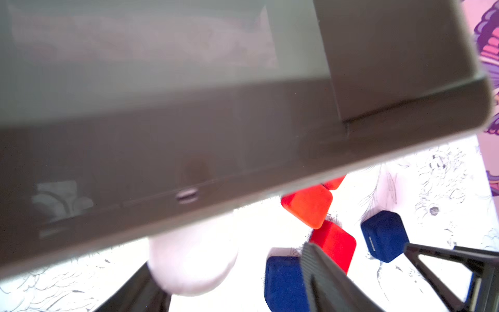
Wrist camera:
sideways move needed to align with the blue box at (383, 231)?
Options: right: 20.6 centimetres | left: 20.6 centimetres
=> right: 20.6 centimetres
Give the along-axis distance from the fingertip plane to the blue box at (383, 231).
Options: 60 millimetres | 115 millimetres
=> 115 millimetres
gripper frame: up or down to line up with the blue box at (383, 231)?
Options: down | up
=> down
